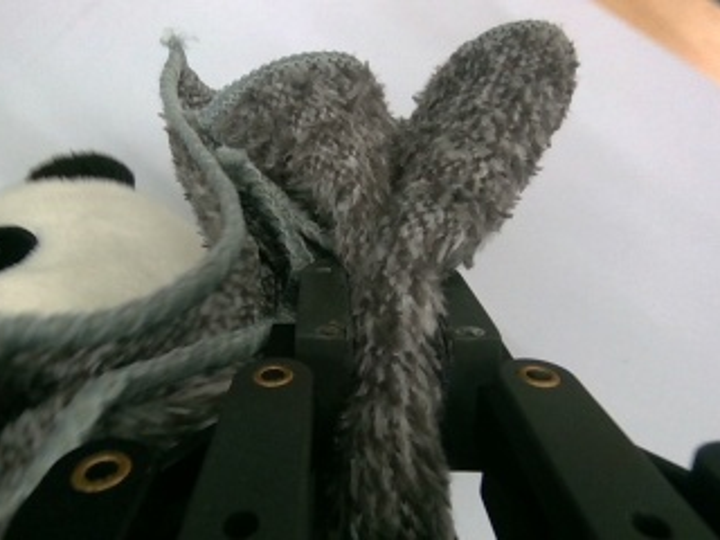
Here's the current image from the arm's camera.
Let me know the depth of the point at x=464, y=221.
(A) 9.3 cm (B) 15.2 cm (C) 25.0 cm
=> A
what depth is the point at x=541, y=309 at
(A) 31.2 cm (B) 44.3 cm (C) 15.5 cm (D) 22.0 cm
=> D
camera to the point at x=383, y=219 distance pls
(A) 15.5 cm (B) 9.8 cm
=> B
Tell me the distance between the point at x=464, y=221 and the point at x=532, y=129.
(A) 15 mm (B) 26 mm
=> B
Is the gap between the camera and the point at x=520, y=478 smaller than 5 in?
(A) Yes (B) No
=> A
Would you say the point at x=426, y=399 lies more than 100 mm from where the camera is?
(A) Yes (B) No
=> B
